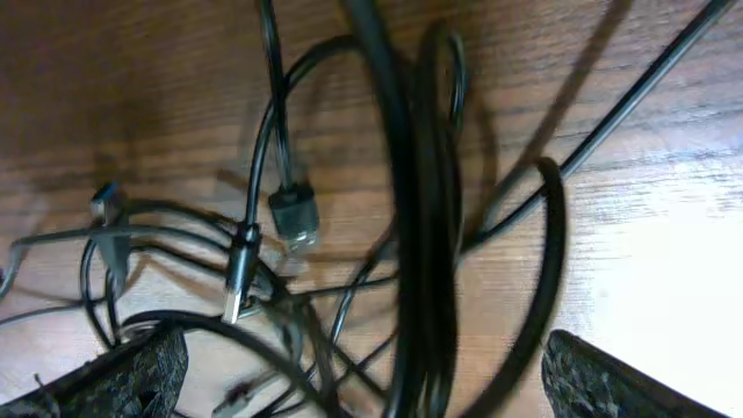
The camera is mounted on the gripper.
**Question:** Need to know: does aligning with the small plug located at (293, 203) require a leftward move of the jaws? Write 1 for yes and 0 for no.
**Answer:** 1

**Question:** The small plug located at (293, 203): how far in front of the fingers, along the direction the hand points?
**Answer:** approx. 4.4 cm

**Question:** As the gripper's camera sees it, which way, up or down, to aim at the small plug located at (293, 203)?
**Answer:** up

